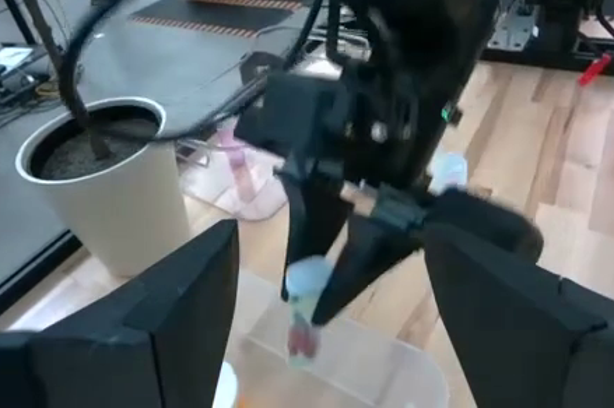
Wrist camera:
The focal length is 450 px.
Along the tool's pointing axis, how far past the tip is the bin at column 386, row 373 (millimetres)? Reply in plain English.
164mm forward.
How far do I need to slide sideways to line up with the bin at column 386, row 373 (millimetres)? Reply in plain English.
I'd say 58mm to the right.
In the gripper's frame of reference, is the bin at column 386, row 373 up or down from the jaws' axis, and how much (millimetres)? Reply in plain English.
Target offset 207mm down.
